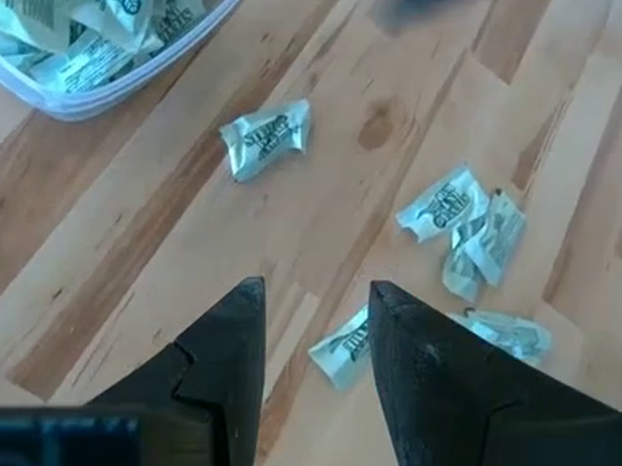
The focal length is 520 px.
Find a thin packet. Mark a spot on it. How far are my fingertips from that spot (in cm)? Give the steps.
Where the fingertips would meet: pixel (324, 308), depth ≈ 11.0 cm
Thin packet: pixel (263, 133), depth ≈ 28.7 cm
Ahead = object depth - fingertip depth = 28.7 - 11.0 = 17.7 cm
Right of the fingertips ≈ -1.7 cm
Down from the fingertips ≈ -6.6 cm
Total distance = √(ahead² + right² + down²) = √(17.7² + (-1.7)² + (-6.6)²) = 19.0 cm
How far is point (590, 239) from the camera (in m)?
0.365
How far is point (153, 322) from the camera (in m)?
0.250
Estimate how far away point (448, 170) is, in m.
0.332
